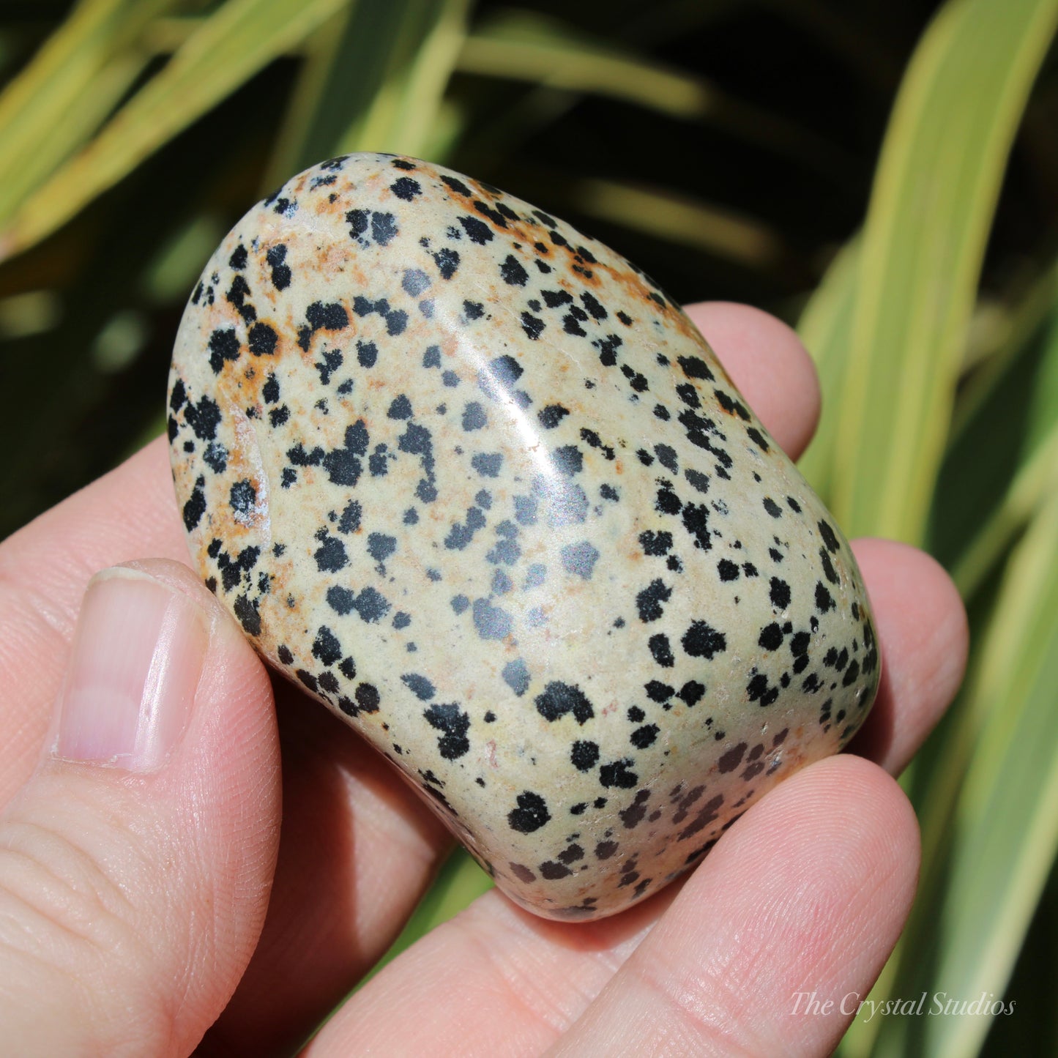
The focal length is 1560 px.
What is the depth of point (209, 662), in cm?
11.8
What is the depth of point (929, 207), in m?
0.16
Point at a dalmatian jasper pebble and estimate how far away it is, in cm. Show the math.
Position in the image: (512, 525)
Endpoints: (247, 218), (745, 805)
Size in the image = √((745 − 247)² + (805 − 218)²) = 770 px
Real size ≈ 5.9 cm
Depth = focal length × real size ÷ size in the image = 1560 × 5.9 ÷ 770 = 12.0 cm
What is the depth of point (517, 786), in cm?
11.7
